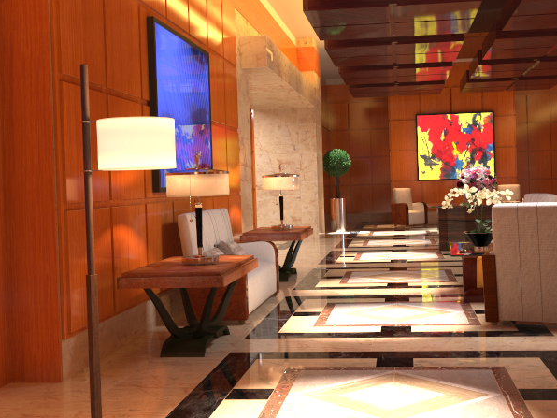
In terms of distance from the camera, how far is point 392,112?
21558 mm

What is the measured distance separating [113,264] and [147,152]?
2956 millimetres

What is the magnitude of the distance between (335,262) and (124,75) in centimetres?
643

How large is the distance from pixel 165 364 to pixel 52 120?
1744 millimetres

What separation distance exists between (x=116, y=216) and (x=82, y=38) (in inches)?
51.1

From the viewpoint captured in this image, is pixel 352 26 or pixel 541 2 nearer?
pixel 541 2

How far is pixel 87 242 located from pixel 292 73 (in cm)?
1064

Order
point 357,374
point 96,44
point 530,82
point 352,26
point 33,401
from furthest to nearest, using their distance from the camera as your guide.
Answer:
point 530,82, point 352,26, point 96,44, point 357,374, point 33,401

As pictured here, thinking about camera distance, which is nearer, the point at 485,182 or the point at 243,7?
the point at 243,7

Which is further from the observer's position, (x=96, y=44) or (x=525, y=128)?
(x=525, y=128)

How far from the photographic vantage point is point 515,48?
13545 mm

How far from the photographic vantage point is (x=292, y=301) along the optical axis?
8.21 m

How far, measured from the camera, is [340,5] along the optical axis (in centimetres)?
1009

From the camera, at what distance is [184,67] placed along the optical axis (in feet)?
25.6

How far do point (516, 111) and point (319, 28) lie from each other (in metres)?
13.4

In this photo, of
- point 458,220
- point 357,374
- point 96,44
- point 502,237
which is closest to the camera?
point 357,374

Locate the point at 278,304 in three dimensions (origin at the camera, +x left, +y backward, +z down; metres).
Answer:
(0.00, -8.06, 0.93)

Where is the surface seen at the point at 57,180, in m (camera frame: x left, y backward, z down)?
(1.35, -5.08, -0.18)

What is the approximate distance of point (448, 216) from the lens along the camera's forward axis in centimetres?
1336

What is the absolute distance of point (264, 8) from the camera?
43.1 feet

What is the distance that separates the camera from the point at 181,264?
19.9 feet

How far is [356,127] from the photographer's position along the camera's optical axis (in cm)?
2389

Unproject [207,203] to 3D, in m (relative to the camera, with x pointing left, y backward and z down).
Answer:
(0.75, -8.77, -0.06)
